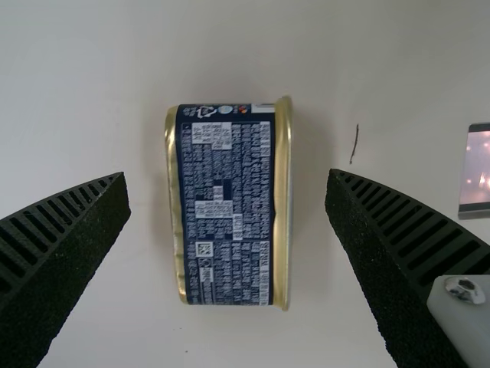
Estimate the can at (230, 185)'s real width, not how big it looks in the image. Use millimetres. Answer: 50 millimetres
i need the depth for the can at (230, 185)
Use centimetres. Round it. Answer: 12 centimetres
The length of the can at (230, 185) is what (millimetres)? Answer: 89 millimetres
